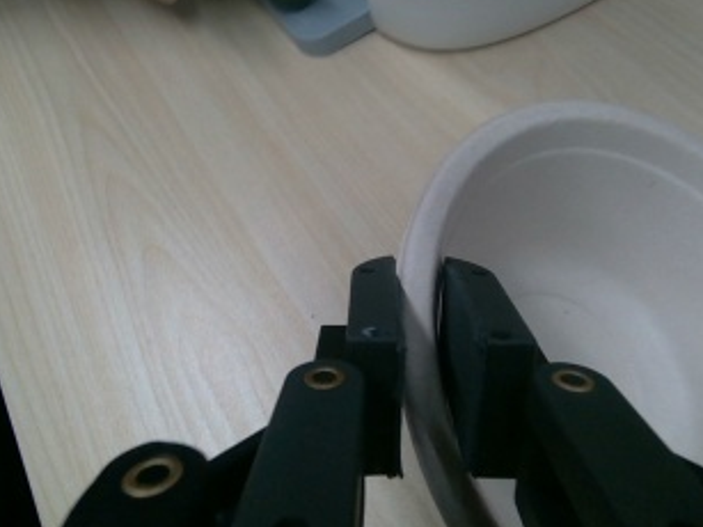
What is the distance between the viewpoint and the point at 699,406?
135mm

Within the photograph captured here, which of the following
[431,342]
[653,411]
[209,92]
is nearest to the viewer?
[431,342]

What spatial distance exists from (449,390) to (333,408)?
0.031m

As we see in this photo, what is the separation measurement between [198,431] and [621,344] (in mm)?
140

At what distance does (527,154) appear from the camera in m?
0.131

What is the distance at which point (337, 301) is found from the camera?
0.178 m

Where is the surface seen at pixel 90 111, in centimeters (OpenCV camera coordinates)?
(-12.3, -7.2, 23.8)

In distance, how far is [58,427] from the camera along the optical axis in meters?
0.174

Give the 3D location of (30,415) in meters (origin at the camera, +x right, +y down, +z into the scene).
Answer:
(-0.112, 0.053, 0.177)

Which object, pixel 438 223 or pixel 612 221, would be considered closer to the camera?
pixel 438 223

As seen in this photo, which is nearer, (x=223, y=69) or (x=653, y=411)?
(x=653, y=411)

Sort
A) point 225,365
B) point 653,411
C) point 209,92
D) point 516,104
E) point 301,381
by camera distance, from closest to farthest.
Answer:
point 301,381 < point 653,411 < point 225,365 < point 516,104 < point 209,92

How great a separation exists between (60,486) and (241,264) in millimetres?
94

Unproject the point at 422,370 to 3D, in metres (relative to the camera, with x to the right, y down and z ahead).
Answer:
(0.012, 0.018, 0.086)

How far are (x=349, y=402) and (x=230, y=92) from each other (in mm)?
201

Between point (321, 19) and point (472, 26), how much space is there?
2.73 inches

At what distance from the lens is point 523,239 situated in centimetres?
15.5

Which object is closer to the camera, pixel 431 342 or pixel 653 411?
pixel 431 342

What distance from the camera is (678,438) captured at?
137 mm

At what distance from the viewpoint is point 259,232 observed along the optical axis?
19.6 centimetres

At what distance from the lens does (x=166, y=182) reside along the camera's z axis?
213 millimetres

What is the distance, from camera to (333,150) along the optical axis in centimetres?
20.8

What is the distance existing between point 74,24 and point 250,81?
0.380 ft
